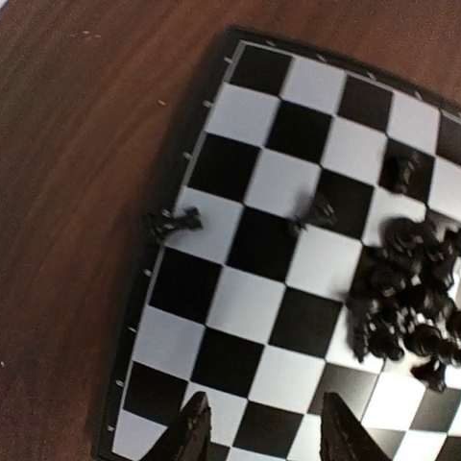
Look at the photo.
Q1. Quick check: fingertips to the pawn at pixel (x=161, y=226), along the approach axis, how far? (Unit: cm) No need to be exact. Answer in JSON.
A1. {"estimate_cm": 7}

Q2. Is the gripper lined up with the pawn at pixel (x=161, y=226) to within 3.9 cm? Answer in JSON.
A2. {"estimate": false}

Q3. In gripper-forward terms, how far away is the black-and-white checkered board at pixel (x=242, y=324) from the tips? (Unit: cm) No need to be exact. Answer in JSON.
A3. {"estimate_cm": 6}

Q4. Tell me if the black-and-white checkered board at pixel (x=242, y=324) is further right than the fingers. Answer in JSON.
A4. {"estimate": false}

